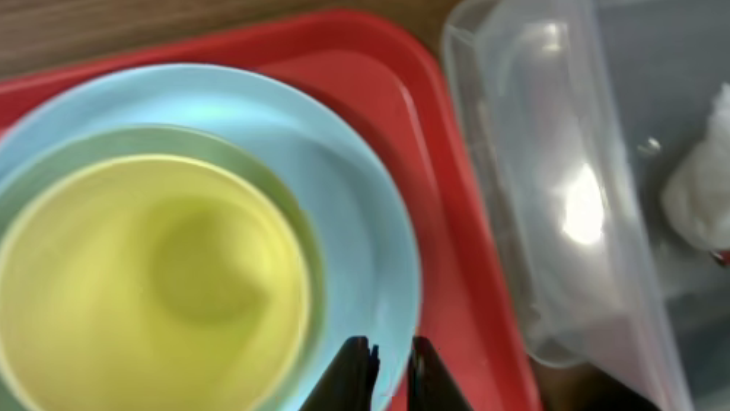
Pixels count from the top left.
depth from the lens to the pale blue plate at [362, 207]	21 centimetres
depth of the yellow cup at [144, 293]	20 centimetres
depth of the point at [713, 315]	25 centimetres
